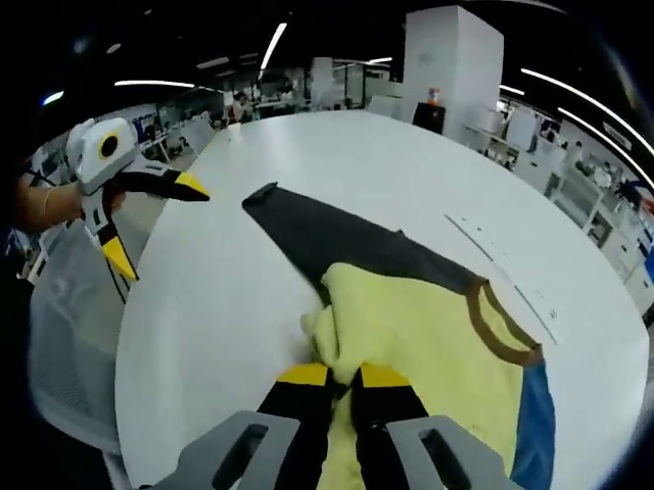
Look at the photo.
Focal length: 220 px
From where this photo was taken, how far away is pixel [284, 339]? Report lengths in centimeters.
I'd estimate 20.0 centimeters.

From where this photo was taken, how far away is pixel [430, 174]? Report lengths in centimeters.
I'd estimate 49.0 centimeters.

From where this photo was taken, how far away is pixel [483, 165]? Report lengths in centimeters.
I'd estimate 60.9 centimeters.

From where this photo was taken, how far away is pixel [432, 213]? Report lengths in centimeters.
I'd estimate 35.6 centimeters.

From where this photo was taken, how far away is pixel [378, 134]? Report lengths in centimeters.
I'd estimate 79.4 centimeters.

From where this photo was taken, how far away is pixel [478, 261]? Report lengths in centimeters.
I'd estimate 27.3 centimeters.

